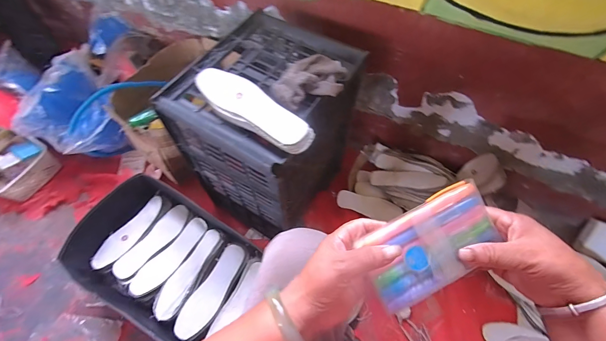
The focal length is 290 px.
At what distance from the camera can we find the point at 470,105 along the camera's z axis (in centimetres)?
73.2

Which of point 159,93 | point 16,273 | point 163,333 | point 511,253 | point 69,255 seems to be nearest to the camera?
point 511,253

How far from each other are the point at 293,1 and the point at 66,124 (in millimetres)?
730

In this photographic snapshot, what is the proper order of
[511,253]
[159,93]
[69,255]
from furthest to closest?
[69,255]
[159,93]
[511,253]

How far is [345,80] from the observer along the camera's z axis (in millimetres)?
564

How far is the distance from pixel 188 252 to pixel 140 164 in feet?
1.56

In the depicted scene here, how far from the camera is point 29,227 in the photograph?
2.922 feet

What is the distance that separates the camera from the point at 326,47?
1.976ft

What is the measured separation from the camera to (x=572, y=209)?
84.8cm

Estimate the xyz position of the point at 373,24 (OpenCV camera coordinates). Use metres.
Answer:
(0.161, -0.335, 0.667)

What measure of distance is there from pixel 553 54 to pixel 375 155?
0.50 meters

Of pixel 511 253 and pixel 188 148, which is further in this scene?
pixel 188 148

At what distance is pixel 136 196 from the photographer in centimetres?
80.8

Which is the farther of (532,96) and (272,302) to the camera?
(532,96)

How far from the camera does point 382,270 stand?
0.30m

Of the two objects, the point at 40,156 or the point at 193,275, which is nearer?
the point at 193,275

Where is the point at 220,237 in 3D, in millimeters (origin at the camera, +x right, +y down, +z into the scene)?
(-215, 173, 755)

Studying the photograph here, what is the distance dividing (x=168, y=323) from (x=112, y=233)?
300 millimetres

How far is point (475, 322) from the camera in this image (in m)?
0.77

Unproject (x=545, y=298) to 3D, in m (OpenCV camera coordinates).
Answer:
(0.226, 0.119, 0.271)

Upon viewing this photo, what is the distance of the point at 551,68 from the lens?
1.926 ft

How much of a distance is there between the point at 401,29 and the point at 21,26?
5.326 ft

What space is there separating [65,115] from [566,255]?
110.3 centimetres
